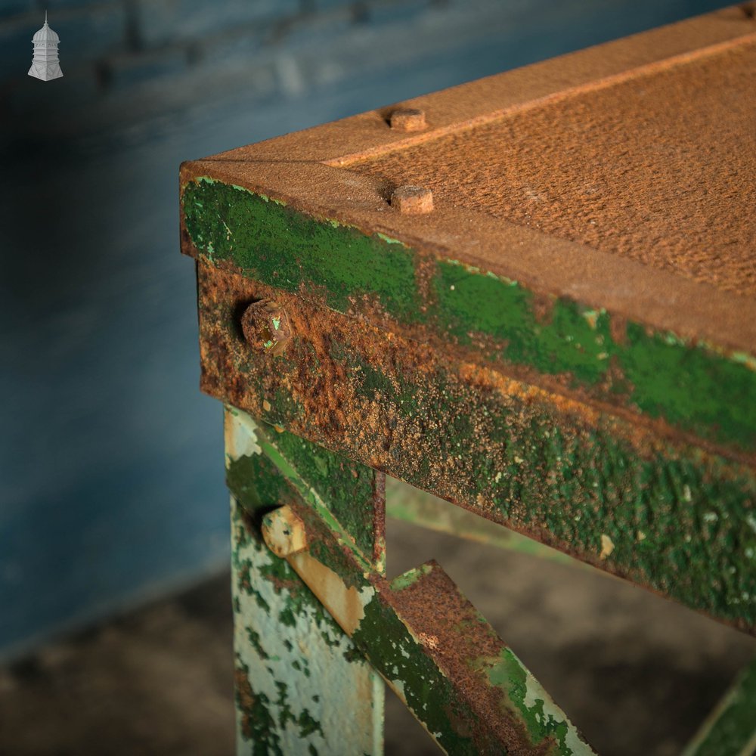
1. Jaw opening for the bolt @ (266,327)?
I'd put it at 1.9 centimetres.
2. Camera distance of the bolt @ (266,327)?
That's 61.0 centimetres.
